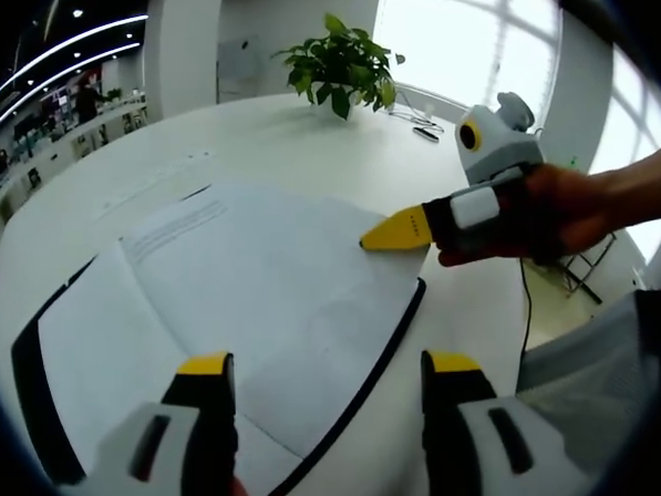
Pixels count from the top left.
the depth at the spot at [285, 81]?
2220 mm

How far back from the spot at [288, 329] is the spot at [254, 71] along the optical axis?
2074 mm

Check whether the spot at [238, 381] lies at a greater depth than the pages near [291, 303].
No

Compute the norm of the vector from the spot at [288, 329] to the pages near [291, 303].
23 mm

Determine whether the spot at [367, 440] is located at a distance greater than 200 mm from the camera.
No

Estimate the distance between the camera and the spot at [305, 333].
166 mm

What is the Euclidean distance between the spot at [367, 440] and the spot at [285, 81]?
3030 mm

